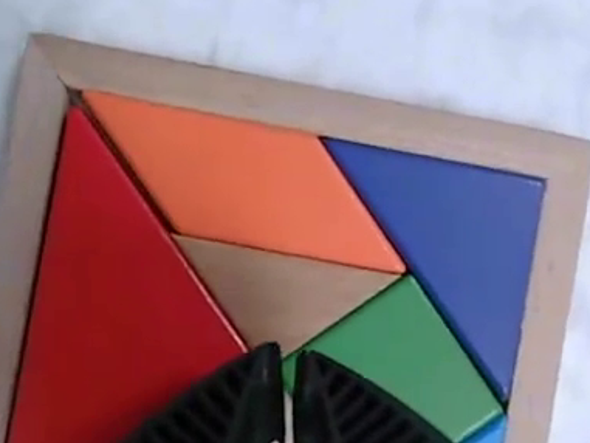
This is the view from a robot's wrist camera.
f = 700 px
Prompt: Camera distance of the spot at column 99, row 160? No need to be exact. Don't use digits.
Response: Six inches

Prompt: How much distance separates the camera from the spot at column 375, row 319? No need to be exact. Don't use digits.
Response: Six inches

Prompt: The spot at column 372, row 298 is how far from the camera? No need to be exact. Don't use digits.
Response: Six inches

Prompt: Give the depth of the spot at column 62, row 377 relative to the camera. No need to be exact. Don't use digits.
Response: Six inches

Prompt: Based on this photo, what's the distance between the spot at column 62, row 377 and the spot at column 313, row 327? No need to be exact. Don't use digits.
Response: Two inches

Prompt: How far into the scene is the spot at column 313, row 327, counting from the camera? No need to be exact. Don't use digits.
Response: Six inches

